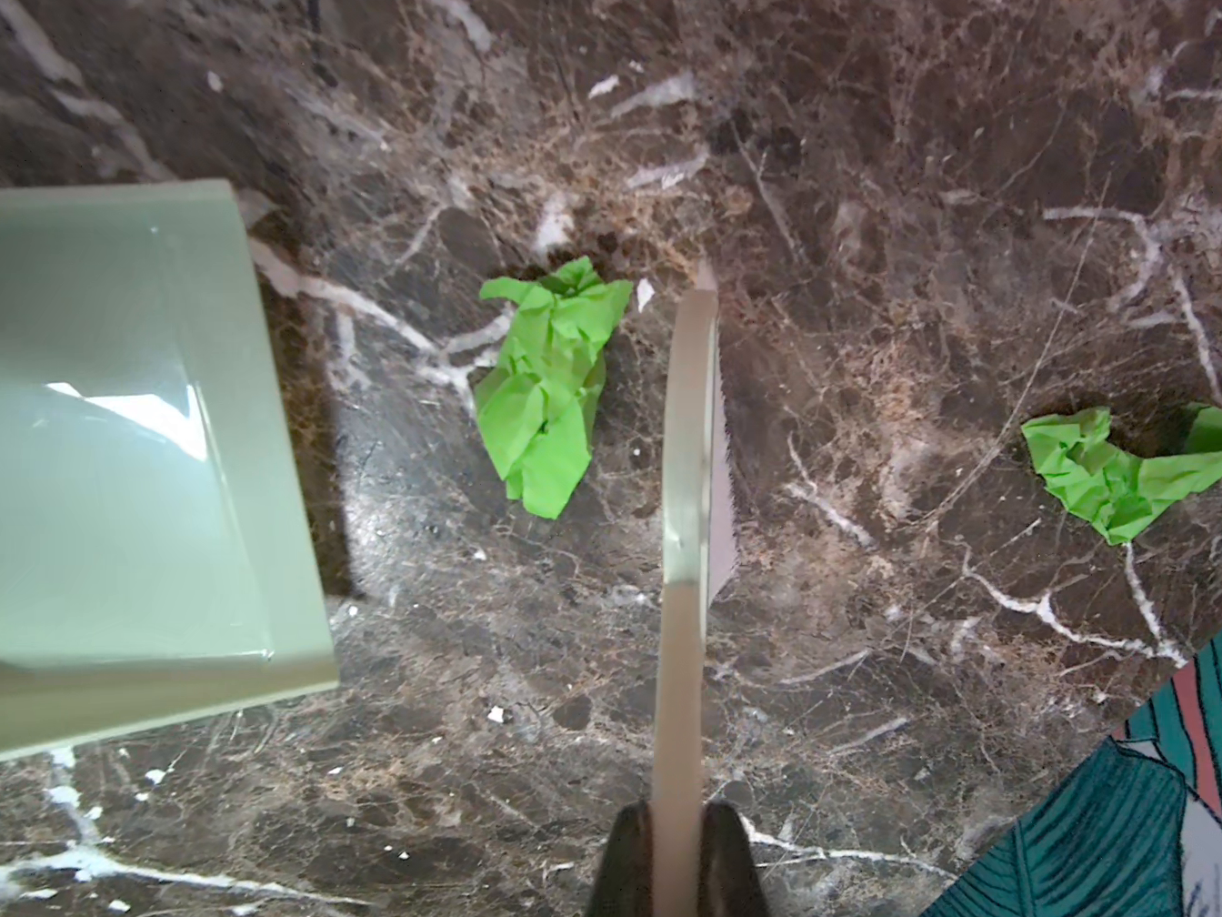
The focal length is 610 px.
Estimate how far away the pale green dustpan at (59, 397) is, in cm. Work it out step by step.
Actual size ≈ 14.1 cm
Edges: (53, 189), (71, 743)
Size in pixels = √((71 − 53)² + (743 − 189)²) = 554 px
Distance = focal length × actual size ÷ size in pixels = 610 × 14.1 ÷ 554 = 15.5 cm
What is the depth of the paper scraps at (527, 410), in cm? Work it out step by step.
Actual size ≈ 6.5 cm
Edges: (507, 495), (563, 265)
Size in pixels = √((563 − 507)² + (495 − 265)²) = 237 px
Distance = focal length × actual size ÷ size in pixels = 610 × 6.5 ÷ 237 = 16.7 cm
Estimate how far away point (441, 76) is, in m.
0.149
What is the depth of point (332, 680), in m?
0.209
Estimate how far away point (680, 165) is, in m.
0.170
